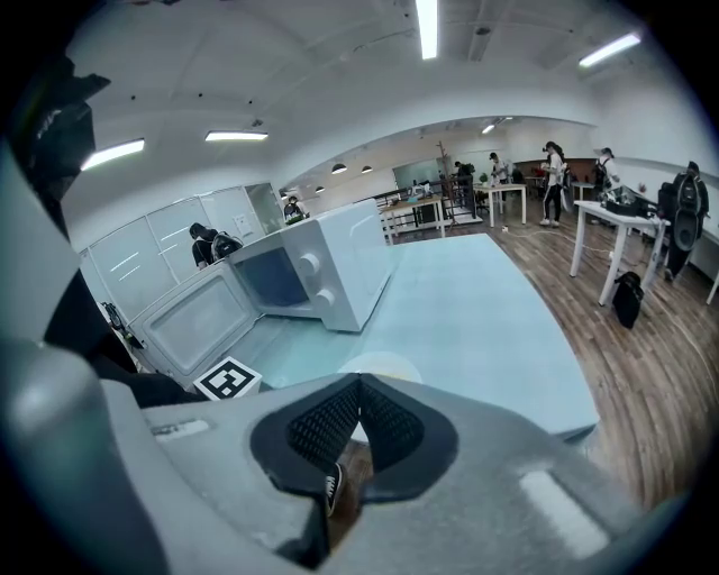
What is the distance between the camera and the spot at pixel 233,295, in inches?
roughly 18.8 in

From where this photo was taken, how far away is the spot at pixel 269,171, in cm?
roughly 352.2 cm

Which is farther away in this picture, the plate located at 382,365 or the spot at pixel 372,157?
the spot at pixel 372,157

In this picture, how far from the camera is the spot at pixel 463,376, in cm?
roughly 22.1 cm

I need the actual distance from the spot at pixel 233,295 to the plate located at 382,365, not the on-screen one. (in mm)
roughly 513 mm

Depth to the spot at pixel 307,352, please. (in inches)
roughly 14.5 in

